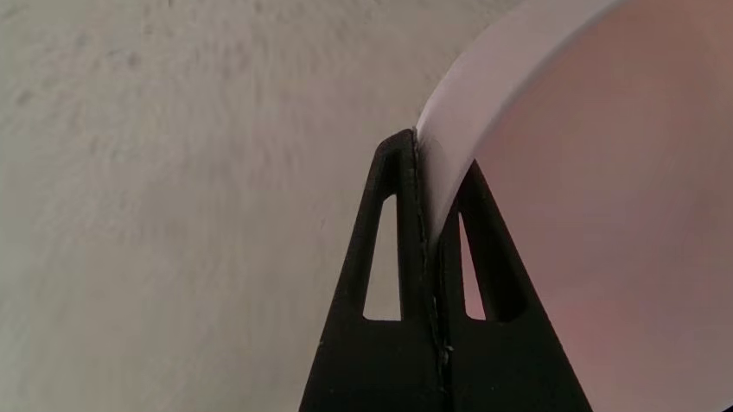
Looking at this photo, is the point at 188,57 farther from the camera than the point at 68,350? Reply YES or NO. NO
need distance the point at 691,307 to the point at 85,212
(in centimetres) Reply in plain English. Measured in 3D, the distance from the point at 691,307 to the point at 85,212 is 21.6 cm.
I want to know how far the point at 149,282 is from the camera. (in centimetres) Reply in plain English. The camera sees the point at 149,282 at a depth of 23.4 cm.
